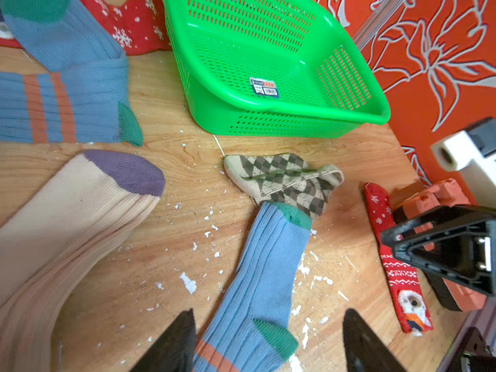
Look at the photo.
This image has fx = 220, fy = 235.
1. If the next step is backing off from the cream sock at (9, 283), which way, right or left in the camera image, should the gripper head?
a) left
b) right
b
2. Sweeping your eyes right to left across the picture, which one do you see second, the blue ribbed sock at (247, 344) or the cream sock at (9, 283)?
a) the cream sock
b) the blue ribbed sock
a
